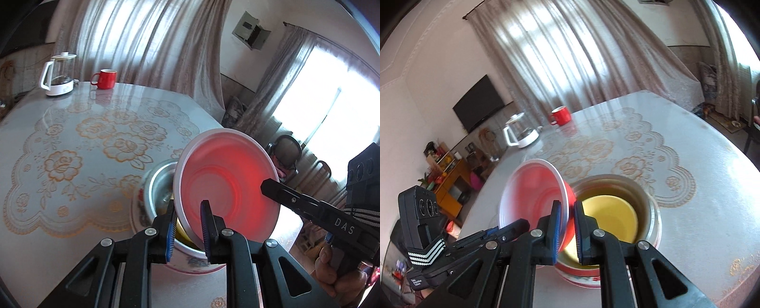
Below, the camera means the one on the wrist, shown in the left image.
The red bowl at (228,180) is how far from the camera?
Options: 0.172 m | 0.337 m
0.172 m
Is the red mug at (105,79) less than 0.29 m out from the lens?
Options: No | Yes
No
